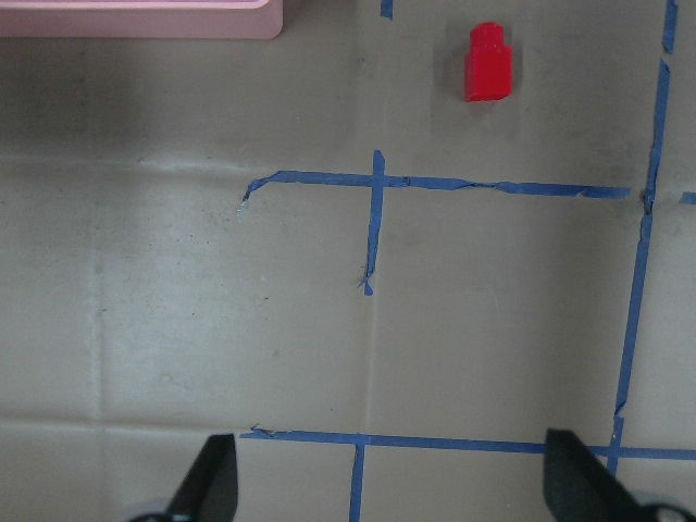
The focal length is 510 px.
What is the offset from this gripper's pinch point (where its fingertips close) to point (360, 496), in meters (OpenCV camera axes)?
(-0.002, 0.168, 0.325)

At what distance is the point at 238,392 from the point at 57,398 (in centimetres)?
17.1

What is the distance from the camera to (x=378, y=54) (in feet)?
1.402

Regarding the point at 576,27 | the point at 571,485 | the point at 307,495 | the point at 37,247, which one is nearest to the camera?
the point at 571,485

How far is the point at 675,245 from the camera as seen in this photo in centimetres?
44.9

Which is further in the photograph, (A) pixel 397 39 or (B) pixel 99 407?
(B) pixel 99 407

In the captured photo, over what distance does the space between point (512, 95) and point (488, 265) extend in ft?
0.487

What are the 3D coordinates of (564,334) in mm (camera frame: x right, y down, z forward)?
(196, 67, 461)

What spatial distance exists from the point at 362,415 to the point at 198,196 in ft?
0.821

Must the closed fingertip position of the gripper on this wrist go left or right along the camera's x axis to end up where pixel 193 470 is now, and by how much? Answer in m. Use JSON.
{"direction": "left", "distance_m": 0.051}

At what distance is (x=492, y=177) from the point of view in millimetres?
442

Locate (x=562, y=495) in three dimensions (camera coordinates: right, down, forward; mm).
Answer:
(56, 62, 133)

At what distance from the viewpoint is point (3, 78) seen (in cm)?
43.1

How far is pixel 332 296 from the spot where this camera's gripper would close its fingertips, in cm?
29.9

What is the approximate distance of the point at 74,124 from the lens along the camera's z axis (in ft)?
1.431

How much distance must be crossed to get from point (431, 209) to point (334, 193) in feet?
0.283

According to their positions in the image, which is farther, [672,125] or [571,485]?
[672,125]

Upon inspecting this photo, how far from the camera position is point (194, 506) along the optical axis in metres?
0.110

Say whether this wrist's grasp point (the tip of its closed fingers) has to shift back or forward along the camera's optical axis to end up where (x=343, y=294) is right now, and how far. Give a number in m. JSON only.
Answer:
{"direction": "forward", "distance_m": 0.297}

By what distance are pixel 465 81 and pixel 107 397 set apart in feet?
1.410

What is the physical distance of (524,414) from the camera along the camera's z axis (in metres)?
0.473

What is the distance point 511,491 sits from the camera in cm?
48.3

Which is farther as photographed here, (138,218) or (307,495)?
(307,495)

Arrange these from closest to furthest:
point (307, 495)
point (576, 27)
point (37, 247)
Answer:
point (576, 27) → point (37, 247) → point (307, 495)

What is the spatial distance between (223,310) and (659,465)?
1.435ft

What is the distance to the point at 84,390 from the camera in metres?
0.471

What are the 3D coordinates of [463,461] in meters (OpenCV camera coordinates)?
(0.108, 0.190, 0.479)
